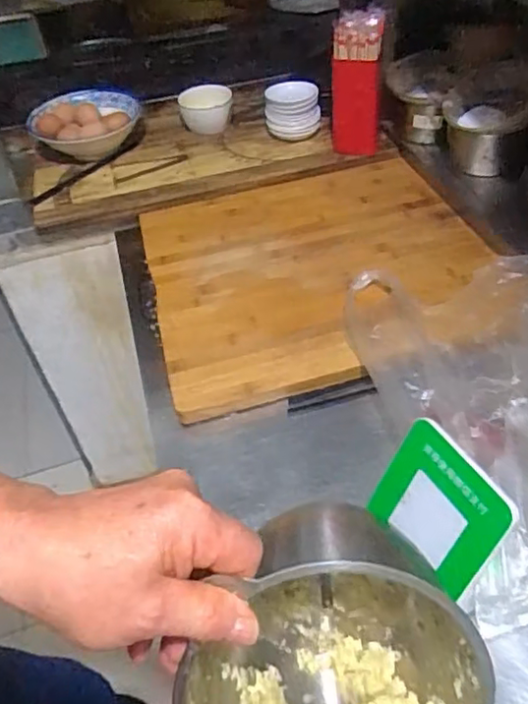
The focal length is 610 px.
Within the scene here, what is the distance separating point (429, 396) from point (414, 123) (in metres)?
0.571

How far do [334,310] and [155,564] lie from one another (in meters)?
0.525

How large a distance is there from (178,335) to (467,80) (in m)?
0.635

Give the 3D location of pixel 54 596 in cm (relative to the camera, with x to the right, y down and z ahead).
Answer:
(-9.6, 11.1, 30.6)

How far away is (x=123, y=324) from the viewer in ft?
3.816

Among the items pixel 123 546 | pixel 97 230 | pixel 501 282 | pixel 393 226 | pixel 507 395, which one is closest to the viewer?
pixel 123 546

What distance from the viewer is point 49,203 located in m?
1.023

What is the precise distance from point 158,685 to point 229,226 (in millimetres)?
688

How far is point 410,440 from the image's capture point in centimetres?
52.7

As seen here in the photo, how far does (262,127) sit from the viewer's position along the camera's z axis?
3.686ft

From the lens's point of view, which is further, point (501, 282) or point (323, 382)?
point (323, 382)

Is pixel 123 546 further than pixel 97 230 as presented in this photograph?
No

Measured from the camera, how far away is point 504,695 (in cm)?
50.7

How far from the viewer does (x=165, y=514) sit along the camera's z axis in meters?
0.316

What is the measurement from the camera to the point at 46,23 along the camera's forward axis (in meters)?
2.322

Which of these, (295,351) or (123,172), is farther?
(123,172)

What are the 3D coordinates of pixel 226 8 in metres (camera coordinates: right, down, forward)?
(-0.131, -1.182, 2.006)

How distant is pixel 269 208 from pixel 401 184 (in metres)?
0.221

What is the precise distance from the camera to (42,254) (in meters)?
1.048

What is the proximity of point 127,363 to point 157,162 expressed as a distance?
0.388 m

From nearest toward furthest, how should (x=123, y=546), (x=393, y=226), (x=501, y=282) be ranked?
(x=123, y=546) → (x=501, y=282) → (x=393, y=226)

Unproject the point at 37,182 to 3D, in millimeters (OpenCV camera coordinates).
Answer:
(-405, -307, 1105)

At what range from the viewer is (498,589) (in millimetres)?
499
